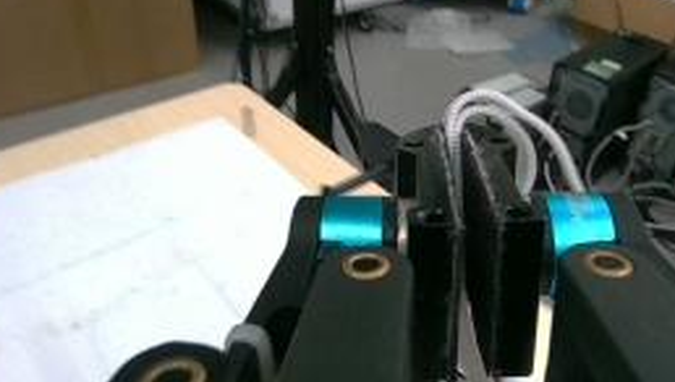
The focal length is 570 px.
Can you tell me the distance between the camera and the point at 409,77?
214.0cm

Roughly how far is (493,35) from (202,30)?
126.0 cm

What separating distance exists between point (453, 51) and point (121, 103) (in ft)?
4.26

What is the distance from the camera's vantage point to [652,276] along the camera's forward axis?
64mm

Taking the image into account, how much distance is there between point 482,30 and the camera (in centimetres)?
251.7

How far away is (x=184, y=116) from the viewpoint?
2.117 ft

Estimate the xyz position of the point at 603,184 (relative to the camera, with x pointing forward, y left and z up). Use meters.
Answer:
(1.592, -0.774, 0.018)

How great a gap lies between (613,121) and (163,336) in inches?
56.27

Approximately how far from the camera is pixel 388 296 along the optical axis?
0.07m

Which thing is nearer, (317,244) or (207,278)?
(317,244)

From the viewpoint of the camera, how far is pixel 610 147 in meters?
1.56

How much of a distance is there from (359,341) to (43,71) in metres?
2.02

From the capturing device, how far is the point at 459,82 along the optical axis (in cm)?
210.6

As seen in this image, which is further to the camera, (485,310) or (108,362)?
(108,362)

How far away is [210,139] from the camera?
0.59 meters

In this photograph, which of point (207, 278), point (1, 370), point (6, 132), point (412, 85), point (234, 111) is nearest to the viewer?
point (1, 370)

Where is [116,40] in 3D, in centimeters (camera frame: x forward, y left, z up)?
(188.9, 71.2, 49.1)

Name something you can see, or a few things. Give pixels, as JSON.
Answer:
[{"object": "white elastic band", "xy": [469, 100]}]
